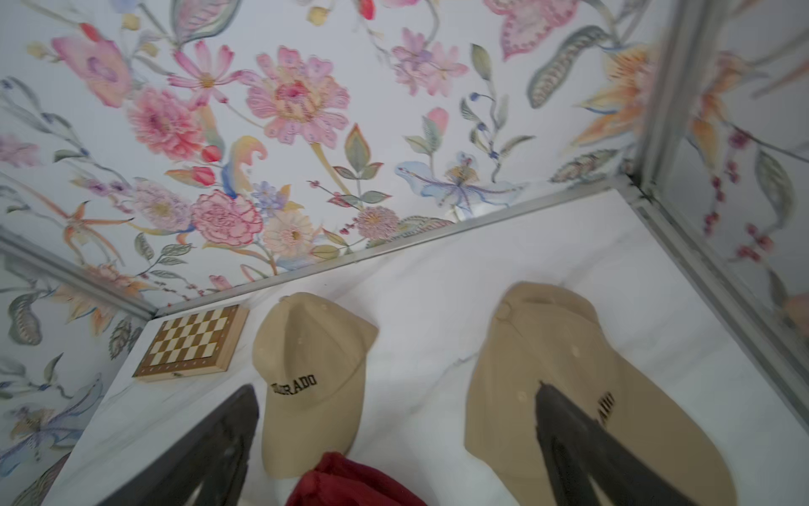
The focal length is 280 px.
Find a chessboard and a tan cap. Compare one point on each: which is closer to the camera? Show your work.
Chessboard: at (192, 348), depth ≈ 56.7 cm
Tan cap: at (313, 343), depth ≈ 40.7 cm
Depths: 40.7 < 56.7
Answer: tan cap
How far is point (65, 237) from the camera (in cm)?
60.5
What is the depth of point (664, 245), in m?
0.38
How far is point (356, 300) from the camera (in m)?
0.52
